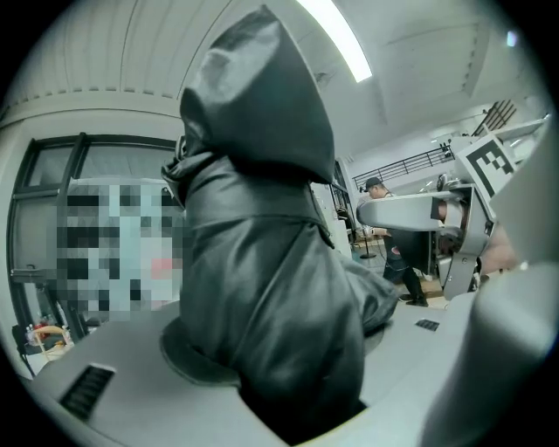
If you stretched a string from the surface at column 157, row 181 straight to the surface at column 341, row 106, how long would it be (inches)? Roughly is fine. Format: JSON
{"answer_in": 106}

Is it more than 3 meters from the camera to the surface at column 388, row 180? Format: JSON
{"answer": true}

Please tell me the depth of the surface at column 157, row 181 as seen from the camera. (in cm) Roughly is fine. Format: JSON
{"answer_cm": 113}

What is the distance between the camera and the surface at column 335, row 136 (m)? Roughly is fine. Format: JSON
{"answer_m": 2.19}

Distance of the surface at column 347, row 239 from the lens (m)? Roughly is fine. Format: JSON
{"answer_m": 2.39}

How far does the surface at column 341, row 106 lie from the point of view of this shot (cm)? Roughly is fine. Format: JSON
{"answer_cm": 149}

